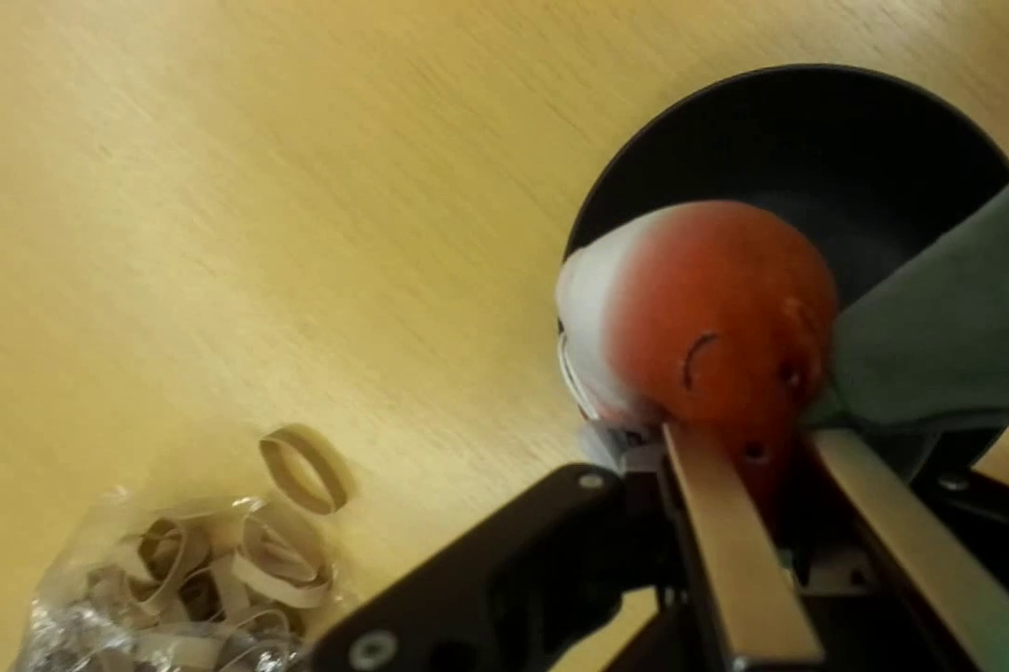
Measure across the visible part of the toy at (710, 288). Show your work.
Real size ≈ 5.0 cm
Endpoints: (645, 427), (751, 205)
Size in the image = √((751 − 645)² + (427 − 205)²) = 246 px
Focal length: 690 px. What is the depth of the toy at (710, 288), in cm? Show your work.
Depth = focal length × real size ÷ size in the image = 690 × 5.0 ÷ 246 = 14.0 cm
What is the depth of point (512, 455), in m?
0.352
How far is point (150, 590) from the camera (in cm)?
36.1
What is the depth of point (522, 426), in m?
0.348
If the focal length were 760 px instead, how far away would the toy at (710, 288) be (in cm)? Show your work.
Depth = focal length × real size ÷ size in the image = 760 × 5.0 ÷ 246 = 15.4 cm
